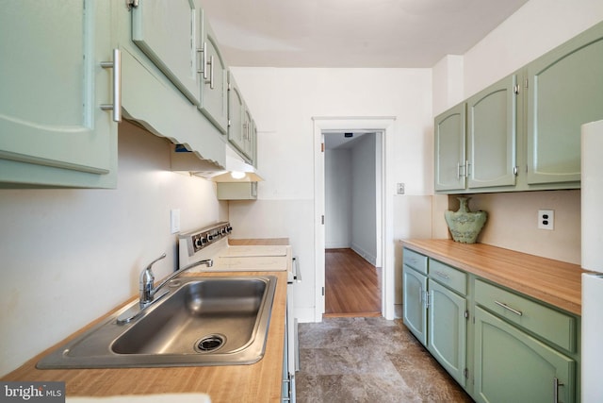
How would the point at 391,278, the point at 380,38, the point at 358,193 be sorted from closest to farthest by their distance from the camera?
the point at 380,38 < the point at 391,278 < the point at 358,193

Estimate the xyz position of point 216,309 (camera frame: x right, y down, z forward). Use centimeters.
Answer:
(-41, 51, 114)

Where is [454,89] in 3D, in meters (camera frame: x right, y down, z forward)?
(1.42, -1.04, 2.22)

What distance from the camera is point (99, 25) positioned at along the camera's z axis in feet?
1.42

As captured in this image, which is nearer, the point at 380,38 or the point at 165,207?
the point at 165,207

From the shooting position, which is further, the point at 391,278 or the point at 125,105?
the point at 391,278

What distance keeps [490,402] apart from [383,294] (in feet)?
3.95

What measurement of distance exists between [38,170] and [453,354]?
206 cm

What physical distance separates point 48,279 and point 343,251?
16.6 ft

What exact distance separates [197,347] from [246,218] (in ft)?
5.12

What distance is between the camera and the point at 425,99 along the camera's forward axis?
8.00ft

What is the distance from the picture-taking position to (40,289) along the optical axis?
0.62 m

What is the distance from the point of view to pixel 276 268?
137 centimetres

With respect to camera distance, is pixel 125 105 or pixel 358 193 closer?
pixel 125 105

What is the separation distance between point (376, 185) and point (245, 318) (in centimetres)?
328

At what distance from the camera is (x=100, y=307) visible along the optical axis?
808 mm

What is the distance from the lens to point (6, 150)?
29 centimetres

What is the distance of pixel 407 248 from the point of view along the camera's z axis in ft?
6.91

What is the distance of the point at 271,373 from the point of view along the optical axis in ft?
1.82

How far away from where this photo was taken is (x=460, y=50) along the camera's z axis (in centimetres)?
215

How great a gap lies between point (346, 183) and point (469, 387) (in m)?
4.53

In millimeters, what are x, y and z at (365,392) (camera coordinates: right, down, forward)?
(404, 1209, 1518)

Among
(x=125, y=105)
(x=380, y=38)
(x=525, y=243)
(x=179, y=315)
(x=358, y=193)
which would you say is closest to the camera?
(x=125, y=105)
